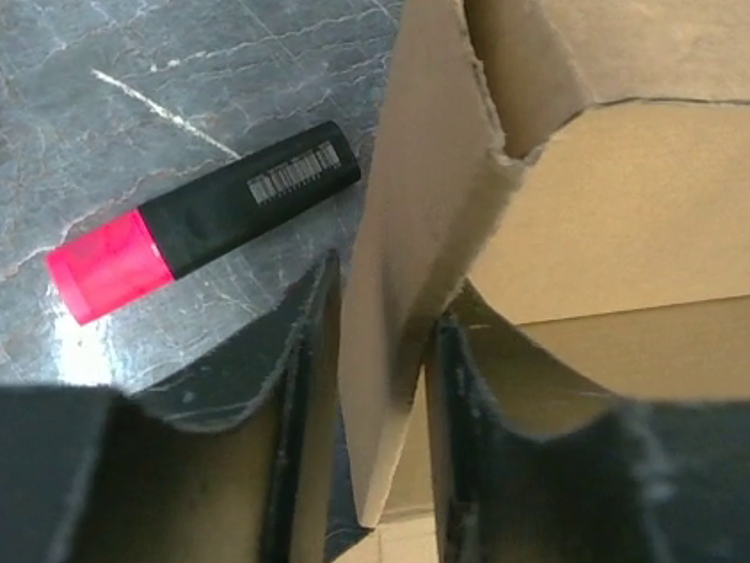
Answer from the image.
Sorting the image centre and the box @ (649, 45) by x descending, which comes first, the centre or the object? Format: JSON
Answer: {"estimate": "the object"}
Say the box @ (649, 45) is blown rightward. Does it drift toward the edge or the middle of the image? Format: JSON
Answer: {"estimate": "the edge"}
